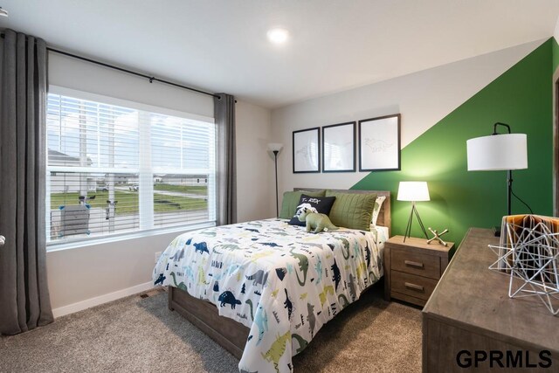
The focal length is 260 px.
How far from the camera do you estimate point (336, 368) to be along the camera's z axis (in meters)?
1.73

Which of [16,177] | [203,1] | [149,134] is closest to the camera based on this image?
[203,1]

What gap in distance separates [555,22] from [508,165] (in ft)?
4.86

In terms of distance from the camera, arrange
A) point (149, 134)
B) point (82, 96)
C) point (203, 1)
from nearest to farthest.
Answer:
point (203, 1) → point (82, 96) → point (149, 134)

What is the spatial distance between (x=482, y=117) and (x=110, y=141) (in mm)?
3819

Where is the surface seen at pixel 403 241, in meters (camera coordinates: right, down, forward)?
(1.31, 0.58, 2.73)

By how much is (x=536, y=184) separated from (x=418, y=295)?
1.43 meters

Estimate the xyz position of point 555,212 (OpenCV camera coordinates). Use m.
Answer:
(2.23, 0.21, 2.11)

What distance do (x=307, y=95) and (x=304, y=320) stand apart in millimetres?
3035

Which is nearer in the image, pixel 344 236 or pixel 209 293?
pixel 209 293

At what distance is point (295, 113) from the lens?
4.12m

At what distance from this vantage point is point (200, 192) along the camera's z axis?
11.9 feet

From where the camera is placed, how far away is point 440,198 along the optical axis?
9.20ft

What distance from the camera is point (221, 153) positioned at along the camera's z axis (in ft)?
12.0

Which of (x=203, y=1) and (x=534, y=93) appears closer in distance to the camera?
(x=203, y=1)

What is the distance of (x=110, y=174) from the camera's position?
9.18ft

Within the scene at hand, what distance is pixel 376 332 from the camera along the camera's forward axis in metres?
2.13

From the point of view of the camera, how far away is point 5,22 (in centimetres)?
204

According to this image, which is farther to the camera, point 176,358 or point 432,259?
point 432,259

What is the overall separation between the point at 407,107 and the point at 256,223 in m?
2.22

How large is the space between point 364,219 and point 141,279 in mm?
2601

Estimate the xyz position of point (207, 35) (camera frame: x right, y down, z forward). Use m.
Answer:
(-0.61, -1.27, 2.19)

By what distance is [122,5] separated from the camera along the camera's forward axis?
5.98 feet
